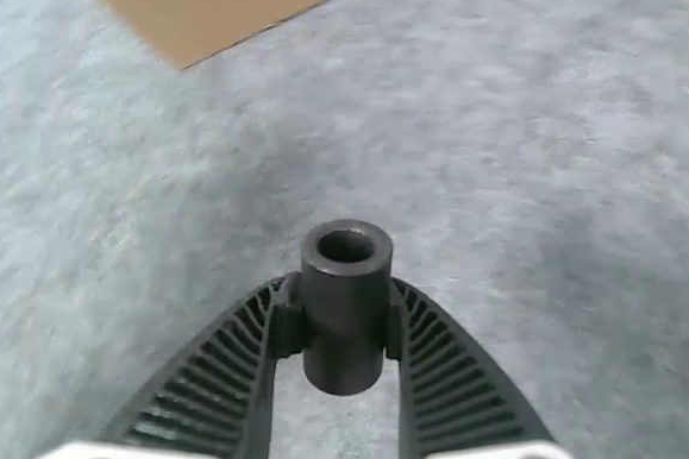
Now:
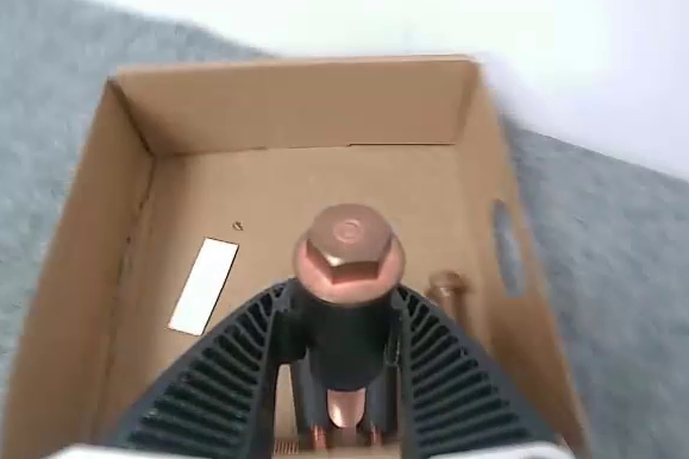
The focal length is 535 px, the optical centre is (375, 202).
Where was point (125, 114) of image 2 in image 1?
out of view
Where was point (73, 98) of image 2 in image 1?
out of view
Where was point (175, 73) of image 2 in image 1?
out of view
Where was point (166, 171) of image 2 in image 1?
out of view
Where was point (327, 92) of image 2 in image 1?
out of view
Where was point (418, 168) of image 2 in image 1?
out of view
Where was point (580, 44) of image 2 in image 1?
out of view
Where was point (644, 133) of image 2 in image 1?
out of view
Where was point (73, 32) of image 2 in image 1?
out of view
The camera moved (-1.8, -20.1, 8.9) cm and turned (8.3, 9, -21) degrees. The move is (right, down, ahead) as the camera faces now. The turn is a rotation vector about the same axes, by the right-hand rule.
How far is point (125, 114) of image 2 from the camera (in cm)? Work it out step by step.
Same point in image 1: out of view, so can't triangulate
Depth ~ 28.0 cm
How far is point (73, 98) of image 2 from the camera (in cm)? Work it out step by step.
Same point in image 1: out of view, so can't triangulate
Depth ~ 34.4 cm
